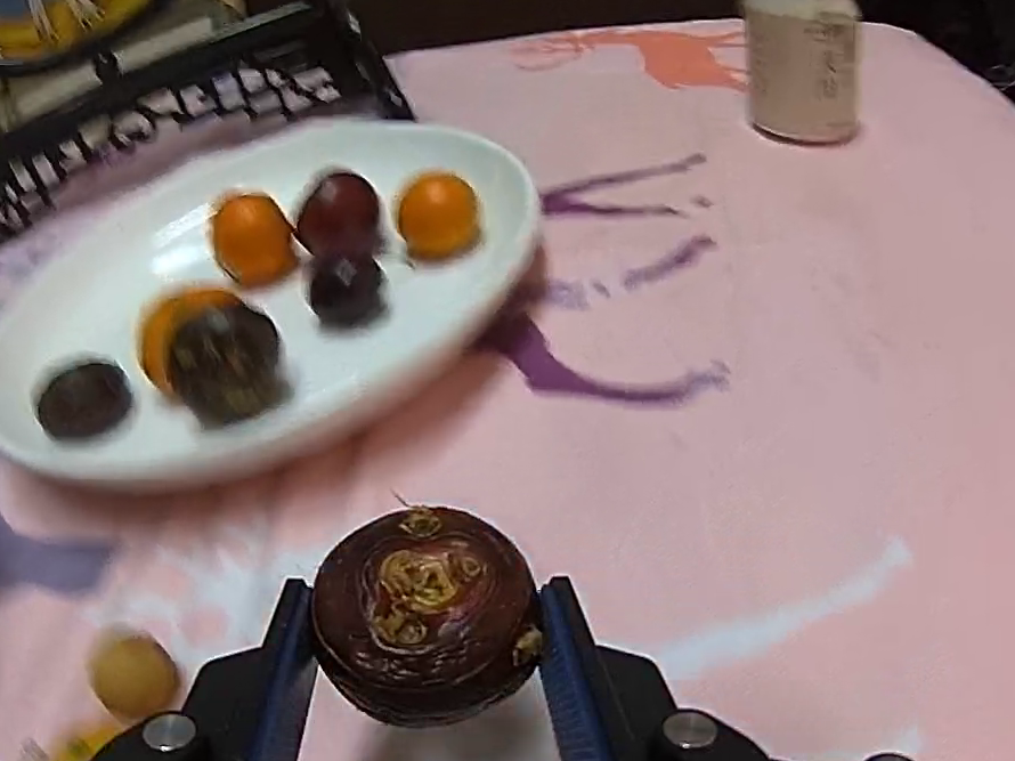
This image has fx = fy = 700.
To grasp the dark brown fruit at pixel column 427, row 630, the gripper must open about 0.038 m.
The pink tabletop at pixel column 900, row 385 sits 0.190 m from the camera.
